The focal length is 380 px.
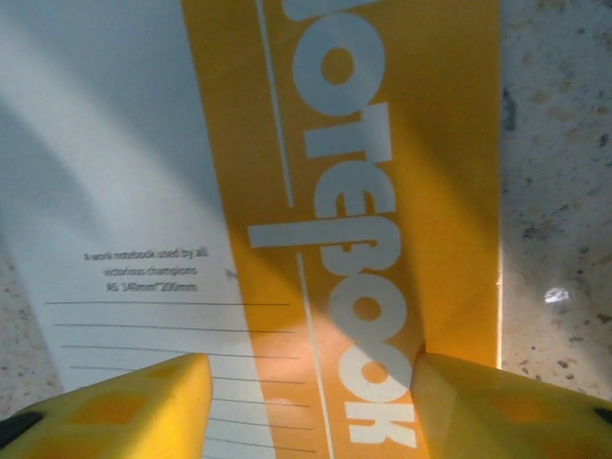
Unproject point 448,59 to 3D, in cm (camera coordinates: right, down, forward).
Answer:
(2.7, -3.3, 7.0)

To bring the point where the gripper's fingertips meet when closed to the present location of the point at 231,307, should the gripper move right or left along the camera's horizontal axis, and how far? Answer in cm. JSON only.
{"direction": "left", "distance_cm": 2.2}

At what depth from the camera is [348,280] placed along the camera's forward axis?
0.294ft

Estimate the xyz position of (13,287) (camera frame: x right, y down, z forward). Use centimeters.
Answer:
(-9.8, 1.8, 12.4)

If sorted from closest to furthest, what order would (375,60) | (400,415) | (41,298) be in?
(375,60)
(400,415)
(41,298)

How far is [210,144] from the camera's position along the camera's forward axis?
0.09 metres

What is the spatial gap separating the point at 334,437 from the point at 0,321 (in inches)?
4.82

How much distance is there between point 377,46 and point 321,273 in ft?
0.17

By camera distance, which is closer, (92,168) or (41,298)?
(92,168)

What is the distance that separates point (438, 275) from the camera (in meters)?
0.08

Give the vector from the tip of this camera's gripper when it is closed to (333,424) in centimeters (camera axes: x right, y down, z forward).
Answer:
(0.6, 1.9, 1.2)

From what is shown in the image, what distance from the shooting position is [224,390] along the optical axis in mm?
112

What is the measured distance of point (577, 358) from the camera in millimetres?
81

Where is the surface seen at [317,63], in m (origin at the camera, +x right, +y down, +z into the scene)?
(0.002, -0.035, 0.076)

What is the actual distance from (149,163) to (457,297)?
0.267 ft

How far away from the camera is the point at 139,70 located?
0.287 feet

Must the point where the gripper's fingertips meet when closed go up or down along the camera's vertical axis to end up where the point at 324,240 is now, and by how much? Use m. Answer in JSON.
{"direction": "up", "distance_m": 0.033}

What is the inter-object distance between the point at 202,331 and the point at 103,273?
35 millimetres

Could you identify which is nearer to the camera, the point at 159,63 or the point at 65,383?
the point at 159,63

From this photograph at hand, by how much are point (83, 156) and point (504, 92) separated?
0.10 m

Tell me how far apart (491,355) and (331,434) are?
0.05 m

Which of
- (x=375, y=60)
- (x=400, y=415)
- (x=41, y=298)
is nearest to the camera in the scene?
(x=375, y=60)

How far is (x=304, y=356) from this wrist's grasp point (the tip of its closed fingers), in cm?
0.8

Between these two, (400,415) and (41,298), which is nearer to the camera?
(400,415)

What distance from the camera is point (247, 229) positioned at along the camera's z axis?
0.09 metres

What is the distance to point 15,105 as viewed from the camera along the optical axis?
0.329 ft

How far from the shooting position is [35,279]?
0.12m
